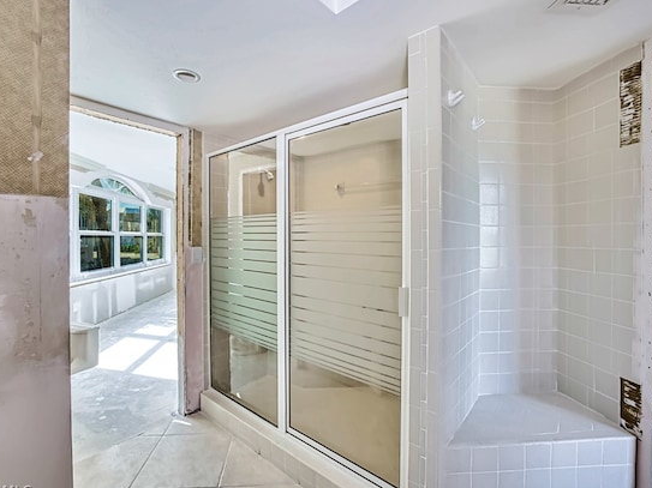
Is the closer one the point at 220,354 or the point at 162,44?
the point at 162,44

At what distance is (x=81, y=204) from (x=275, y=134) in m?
4.84

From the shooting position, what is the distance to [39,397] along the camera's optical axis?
104 cm

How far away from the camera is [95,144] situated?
12.5 ft

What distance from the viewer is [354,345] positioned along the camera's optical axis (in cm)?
178

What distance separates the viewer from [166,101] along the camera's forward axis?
202 centimetres

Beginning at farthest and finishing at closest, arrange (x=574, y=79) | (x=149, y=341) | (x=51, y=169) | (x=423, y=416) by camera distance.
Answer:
1. (x=149, y=341)
2. (x=574, y=79)
3. (x=423, y=416)
4. (x=51, y=169)

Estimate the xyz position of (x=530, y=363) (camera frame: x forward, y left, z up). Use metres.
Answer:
(1.94, -1.26, -0.74)

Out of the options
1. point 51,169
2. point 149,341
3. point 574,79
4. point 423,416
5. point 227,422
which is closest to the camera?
point 51,169

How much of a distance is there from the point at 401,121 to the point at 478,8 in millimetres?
482

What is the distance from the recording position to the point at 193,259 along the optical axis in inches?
99.6

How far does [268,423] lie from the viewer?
2.15 m

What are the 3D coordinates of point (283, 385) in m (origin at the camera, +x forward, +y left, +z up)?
(2.09, 0.27, -0.93)

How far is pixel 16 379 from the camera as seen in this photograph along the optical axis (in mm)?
997

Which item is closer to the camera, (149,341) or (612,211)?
(612,211)

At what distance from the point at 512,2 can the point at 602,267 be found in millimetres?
1378

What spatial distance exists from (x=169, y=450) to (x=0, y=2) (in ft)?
7.78

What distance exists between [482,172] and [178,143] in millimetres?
2219

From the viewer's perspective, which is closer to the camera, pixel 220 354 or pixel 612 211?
pixel 612 211

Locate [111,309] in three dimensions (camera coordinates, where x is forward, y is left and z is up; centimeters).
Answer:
(560, 372, -115)

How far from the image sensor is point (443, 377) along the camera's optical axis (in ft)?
4.56

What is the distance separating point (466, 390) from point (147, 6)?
223 cm

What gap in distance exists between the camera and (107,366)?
3.56 meters
